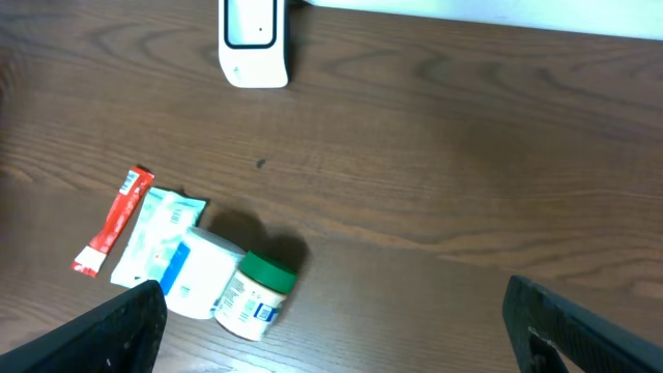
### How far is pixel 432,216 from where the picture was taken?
43 cm or so.

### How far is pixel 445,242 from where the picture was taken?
42 cm or so.

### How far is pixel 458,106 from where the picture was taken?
47 cm or so.

